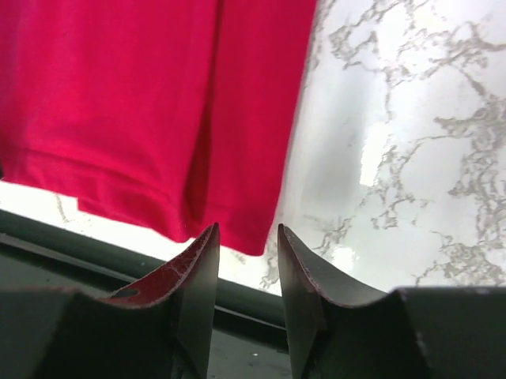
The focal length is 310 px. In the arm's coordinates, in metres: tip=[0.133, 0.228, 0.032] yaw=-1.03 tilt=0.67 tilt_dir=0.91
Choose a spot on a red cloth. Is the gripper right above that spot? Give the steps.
Red cloth: pixel (146, 110)
Spot straight below the gripper: (257, 220)
Offset right in the image ≈ -0.062 m
Offset up in the image ≈ 0.058 m
Image right, in the arm's axes = (cos(yaw), sin(yaw)) = (cos(-1.03), sin(-1.03)) = (0.515, -0.857)
Image up, in the arm's axes = (-sin(yaw), cos(yaw)) = (0.857, 0.515)
Move = offset right × image right + offset up × image up = -0.062 × (0.515, -0.857) + 0.058 × (0.857, 0.515) = (0.018, 0.083) m
Target = tip + move = (0.133, 0.228) + (0.018, 0.083) = (0.151, 0.311) m
Length of the move = √(0.018² + 0.083²) = 0.085 m
Lined up (within 0.02 m)? 0.085 ≥ 0.02, so no
